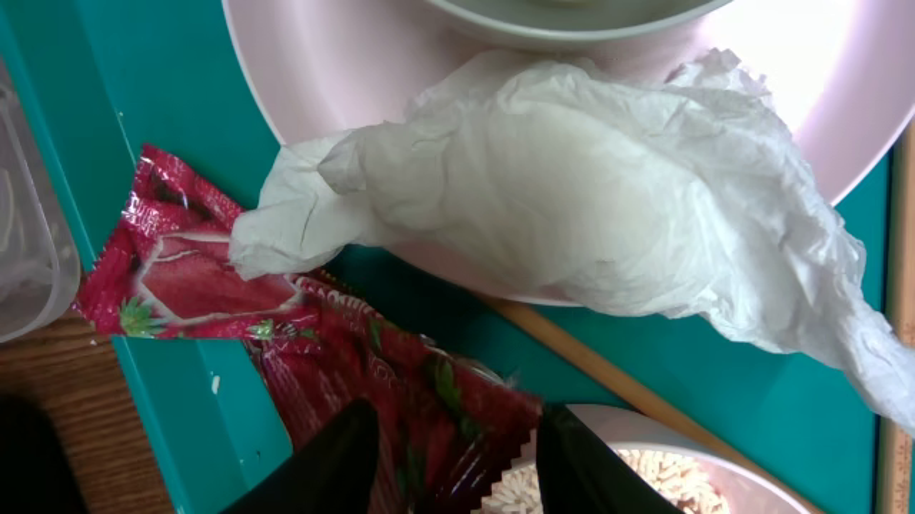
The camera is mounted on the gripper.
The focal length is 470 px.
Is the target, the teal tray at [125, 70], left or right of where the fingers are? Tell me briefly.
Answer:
Left, judging by the image.
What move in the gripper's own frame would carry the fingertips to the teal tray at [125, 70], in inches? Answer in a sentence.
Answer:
The fingertips will meet the teal tray at [125, 70] after a gripper-frame move of 4.1 in to the left, 2.4 in up and 3.3 in forward.
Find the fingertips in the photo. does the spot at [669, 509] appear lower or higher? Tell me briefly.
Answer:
In the photo, the spot at [669, 509] appears lower than the fingertips.
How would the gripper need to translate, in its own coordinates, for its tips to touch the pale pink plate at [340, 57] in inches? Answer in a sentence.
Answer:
That's 1.3 in to the left, 2.6 in up and 2.9 in forward.
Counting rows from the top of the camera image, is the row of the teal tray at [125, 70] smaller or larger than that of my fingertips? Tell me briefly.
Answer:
The row number is smaller for the teal tray at [125, 70].
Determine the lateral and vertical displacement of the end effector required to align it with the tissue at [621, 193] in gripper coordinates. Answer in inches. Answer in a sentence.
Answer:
The sideways and vertical offset from the gripper's axis to the tissue at [621, 193] is 1.3 in to the right and 1.7 in up.
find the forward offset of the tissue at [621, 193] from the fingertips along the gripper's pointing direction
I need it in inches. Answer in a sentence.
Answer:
That'd be 0.6 in.
